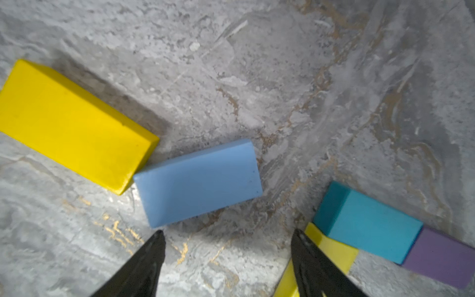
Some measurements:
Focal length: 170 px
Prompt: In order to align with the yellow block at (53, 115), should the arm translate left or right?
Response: left

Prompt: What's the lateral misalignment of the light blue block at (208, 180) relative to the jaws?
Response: left 1.2 centimetres

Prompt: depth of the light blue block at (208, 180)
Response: 8.2 centimetres

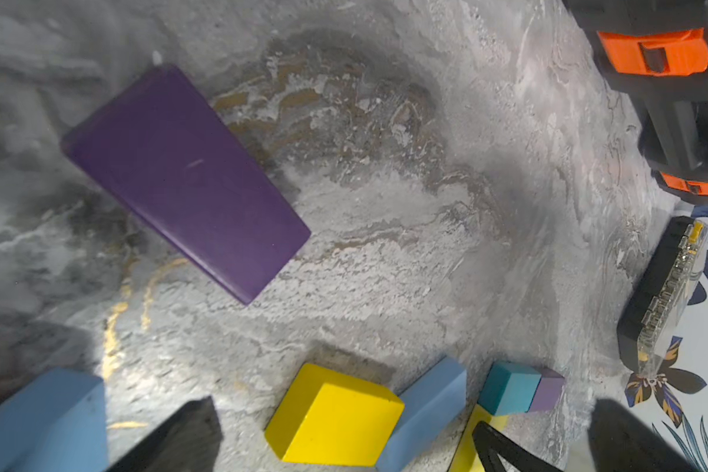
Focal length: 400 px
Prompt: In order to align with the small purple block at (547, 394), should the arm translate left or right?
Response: right

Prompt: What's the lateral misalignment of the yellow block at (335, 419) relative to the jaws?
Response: left 2.7 centimetres

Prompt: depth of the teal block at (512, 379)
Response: 27.4 centimetres

